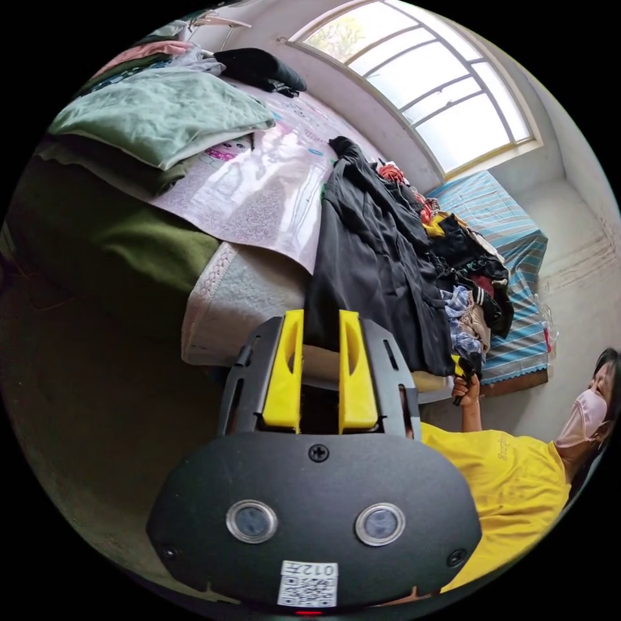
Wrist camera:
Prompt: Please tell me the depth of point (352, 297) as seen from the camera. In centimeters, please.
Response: ~30.1 cm

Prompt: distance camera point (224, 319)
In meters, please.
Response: ~0.194 m

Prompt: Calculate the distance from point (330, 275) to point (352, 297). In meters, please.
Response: ~0.068 m

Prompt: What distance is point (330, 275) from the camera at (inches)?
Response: ~10.0 in

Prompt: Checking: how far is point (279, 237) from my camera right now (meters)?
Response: ~0.224 m

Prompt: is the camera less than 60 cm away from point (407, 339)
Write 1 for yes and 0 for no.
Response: 1

